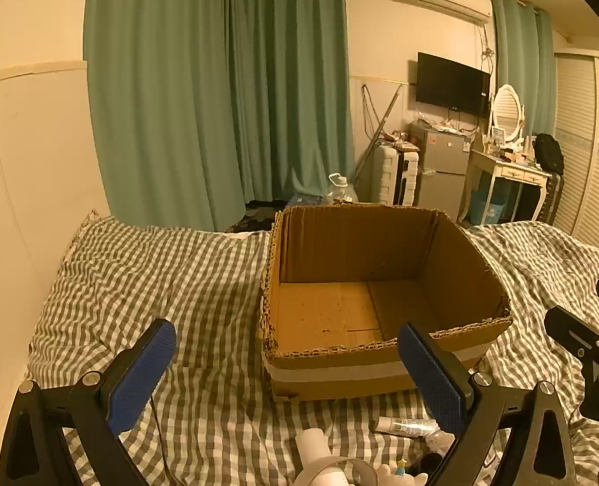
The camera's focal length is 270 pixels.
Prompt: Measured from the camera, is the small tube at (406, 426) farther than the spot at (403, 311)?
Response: no

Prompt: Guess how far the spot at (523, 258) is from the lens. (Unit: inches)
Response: Roughly 18.8 in from the viewpoint.

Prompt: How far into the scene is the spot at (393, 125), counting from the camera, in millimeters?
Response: Estimated at 1964 mm.

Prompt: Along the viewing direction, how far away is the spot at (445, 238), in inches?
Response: It's about 14.9 in away.

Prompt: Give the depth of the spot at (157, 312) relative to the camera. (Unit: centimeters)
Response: That's 38.7 cm.

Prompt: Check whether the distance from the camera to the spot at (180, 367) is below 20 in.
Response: yes

